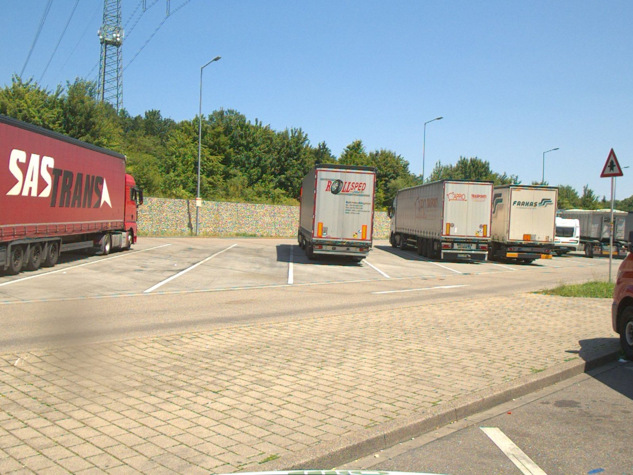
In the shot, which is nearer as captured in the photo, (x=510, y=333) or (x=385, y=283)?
(x=510, y=333)

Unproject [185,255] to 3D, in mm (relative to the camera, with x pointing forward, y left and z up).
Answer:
(28020, 5773, -741)

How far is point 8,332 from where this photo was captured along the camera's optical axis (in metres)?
8.93

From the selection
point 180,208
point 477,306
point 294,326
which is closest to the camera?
point 294,326

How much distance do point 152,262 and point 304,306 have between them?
40.8ft

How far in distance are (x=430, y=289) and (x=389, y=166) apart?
181ft

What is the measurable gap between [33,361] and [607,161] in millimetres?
15370

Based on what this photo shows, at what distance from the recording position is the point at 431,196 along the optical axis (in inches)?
1373

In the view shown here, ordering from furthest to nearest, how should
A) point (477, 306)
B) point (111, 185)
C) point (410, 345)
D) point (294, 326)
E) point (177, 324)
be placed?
1. point (111, 185)
2. point (477, 306)
3. point (177, 324)
4. point (294, 326)
5. point (410, 345)

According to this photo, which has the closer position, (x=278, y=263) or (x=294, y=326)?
(x=294, y=326)

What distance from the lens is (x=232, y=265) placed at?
24030mm

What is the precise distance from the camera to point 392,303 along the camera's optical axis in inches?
532

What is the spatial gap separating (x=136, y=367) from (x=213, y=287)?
10.8 meters

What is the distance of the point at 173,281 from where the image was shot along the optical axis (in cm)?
1793

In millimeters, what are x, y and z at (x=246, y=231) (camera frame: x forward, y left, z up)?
(51926, 5696, 452)

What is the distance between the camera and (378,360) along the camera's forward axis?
283 inches

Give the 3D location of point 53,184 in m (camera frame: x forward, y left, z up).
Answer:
(19.63, 8.14, 1.56)

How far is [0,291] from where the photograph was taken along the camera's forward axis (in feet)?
46.6

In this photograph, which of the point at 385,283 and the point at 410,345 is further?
the point at 385,283

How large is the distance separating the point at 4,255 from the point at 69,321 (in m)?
7.69

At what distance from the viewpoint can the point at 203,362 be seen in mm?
6648

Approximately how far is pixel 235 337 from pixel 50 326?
3.30 metres

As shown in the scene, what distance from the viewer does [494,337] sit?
29.3 ft
